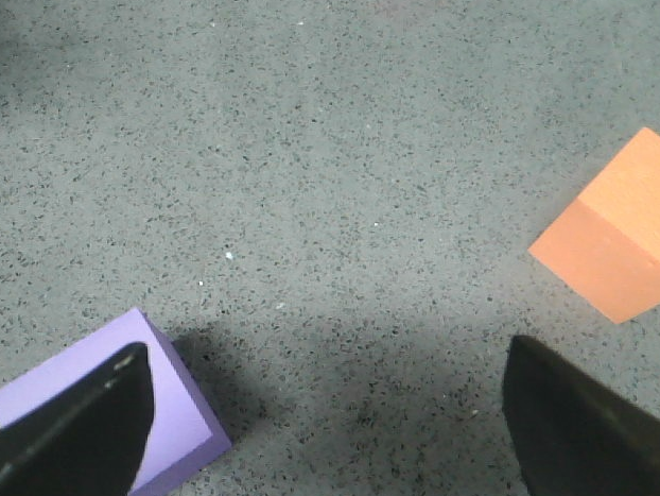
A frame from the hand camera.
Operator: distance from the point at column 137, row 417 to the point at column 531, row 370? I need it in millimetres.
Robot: 79
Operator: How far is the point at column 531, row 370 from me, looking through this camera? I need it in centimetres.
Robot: 10.4
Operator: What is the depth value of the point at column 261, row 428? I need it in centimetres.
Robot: 25.1
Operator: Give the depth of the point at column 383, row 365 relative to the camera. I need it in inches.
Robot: 10.5
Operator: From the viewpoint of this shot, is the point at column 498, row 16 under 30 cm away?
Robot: No
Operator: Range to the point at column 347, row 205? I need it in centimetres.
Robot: 30.2
